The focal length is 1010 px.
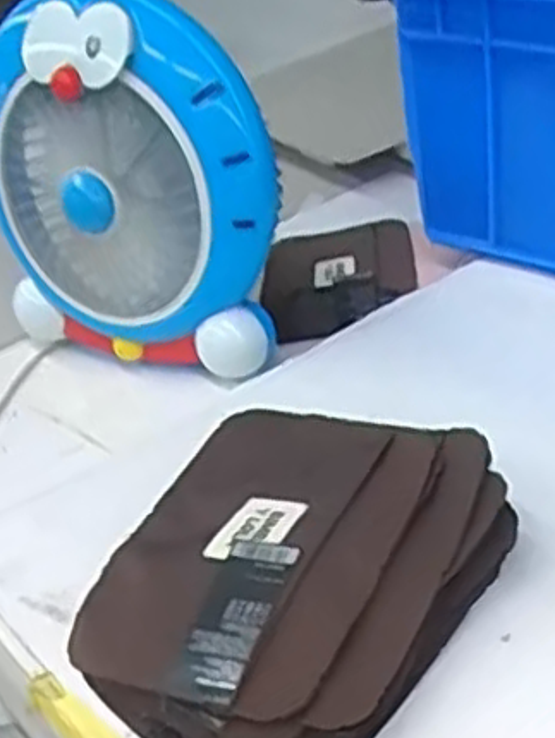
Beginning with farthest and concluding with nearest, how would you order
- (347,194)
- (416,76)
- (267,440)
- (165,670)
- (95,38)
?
(347,194) → (416,76) → (95,38) → (267,440) → (165,670)

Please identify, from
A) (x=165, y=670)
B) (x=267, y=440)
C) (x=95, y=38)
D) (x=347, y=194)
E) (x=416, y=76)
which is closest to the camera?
(x=165, y=670)

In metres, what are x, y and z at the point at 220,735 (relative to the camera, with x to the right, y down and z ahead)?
(-0.024, 0.155, 0.417)

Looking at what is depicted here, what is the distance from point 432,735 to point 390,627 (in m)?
0.051

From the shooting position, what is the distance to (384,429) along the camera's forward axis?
1.857 feet

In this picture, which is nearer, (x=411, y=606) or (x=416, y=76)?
(x=411, y=606)

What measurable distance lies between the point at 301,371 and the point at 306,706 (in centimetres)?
33.2

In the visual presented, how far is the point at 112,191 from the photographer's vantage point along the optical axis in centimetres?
72.1

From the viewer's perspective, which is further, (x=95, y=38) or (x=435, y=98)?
(x=435, y=98)

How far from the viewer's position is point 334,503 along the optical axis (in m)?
0.514

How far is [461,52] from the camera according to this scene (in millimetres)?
765

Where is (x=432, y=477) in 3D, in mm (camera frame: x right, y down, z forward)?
(81, 57, 523)

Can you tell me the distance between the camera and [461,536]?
0.486 metres

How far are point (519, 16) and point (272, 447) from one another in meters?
0.374

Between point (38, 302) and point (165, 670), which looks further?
point (38, 302)

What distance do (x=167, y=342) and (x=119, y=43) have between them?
0.210 meters

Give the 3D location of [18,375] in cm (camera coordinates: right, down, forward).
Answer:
(-20.8, 0.6, 83.0)

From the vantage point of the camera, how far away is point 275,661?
433 millimetres

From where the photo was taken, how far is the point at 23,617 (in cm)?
53.3

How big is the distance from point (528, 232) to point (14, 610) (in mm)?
485

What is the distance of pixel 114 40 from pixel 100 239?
138 millimetres

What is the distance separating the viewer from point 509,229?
806 mm

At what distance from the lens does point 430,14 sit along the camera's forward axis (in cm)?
75.6
